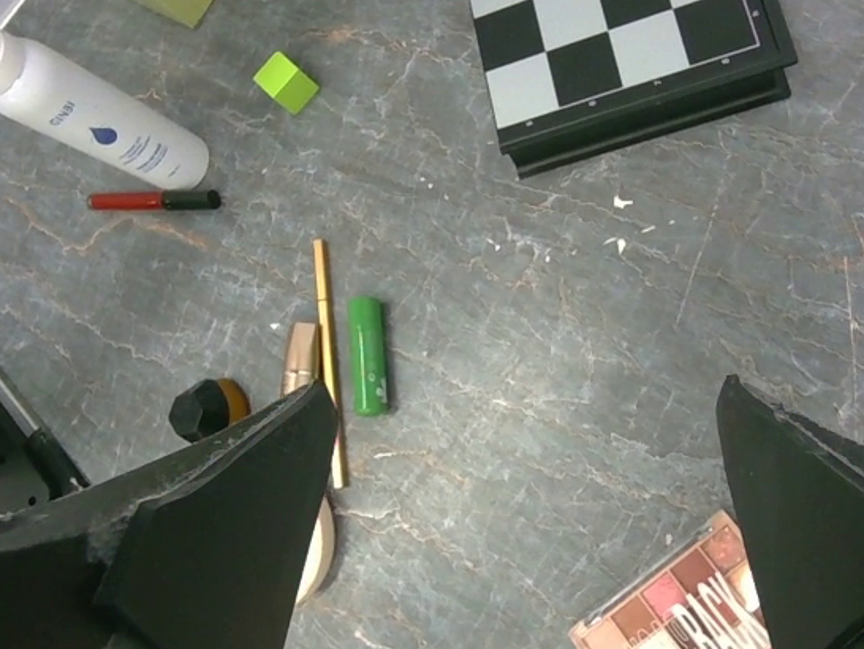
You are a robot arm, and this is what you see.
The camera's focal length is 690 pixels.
Which side of the frame, left or right, is free of the chequered board @ (x=606, y=13)? Left
Should a gripper that must stay clear of the eyeshadow palette avoid moving left from the white bottle @ (x=10, y=68), as seen by the camera? No
To separate the eyeshadow palette from the white bottle @ (x=10, y=68) by inserting the gripper between them, on which side of the eyeshadow palette does it enter in the image, right or left? Left
In a y-up frame laid over the photo, is the y component of the offset vector from the white bottle @ (x=10, y=68) toward the eyeshadow palette positive or negative? Negative
With y growing downward, would a filter keeping objects whose y is greater than the y of the white bottle @ (x=10, y=68) keep the eyeshadow palette? Yes
If the frame stays fixed, which way must the picture move to put the chequered board @ (x=606, y=13) in the centre, right or left? Left
